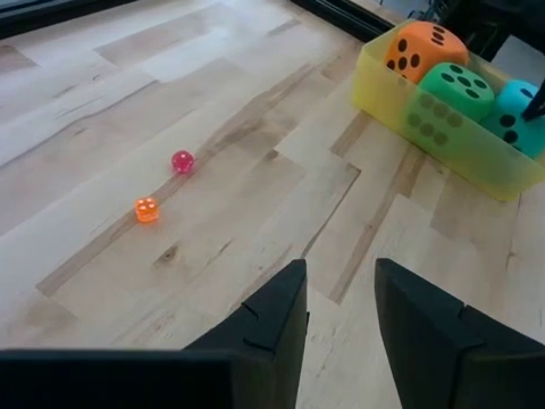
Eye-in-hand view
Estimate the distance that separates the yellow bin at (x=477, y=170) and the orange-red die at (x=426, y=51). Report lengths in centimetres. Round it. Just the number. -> 17
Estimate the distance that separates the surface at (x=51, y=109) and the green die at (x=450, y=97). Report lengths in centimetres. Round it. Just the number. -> 39
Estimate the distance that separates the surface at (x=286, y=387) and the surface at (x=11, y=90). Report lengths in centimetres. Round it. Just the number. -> 39
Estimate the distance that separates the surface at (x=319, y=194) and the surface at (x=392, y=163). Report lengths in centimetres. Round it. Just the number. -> 11
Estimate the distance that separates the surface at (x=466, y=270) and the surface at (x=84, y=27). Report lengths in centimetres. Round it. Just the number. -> 48
